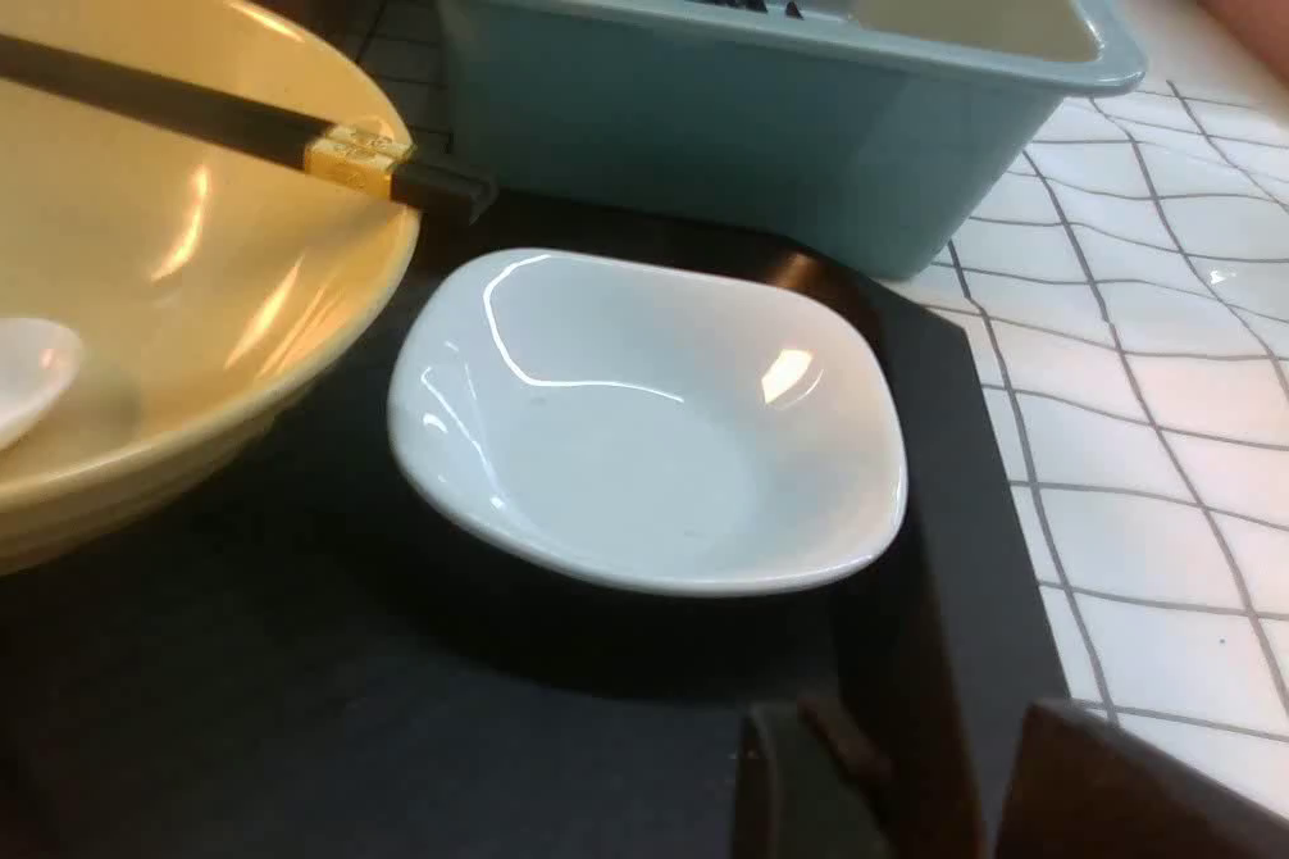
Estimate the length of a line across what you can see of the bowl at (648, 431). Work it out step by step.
True size ≈ 10.9 cm
Edges: (391, 388), (905, 469)
Size in the image = sqrt((905 - 391)^2 + (469 - 388)^2) = 520 px
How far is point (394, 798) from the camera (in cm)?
21.6
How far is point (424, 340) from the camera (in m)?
0.26
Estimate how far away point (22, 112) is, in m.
0.29
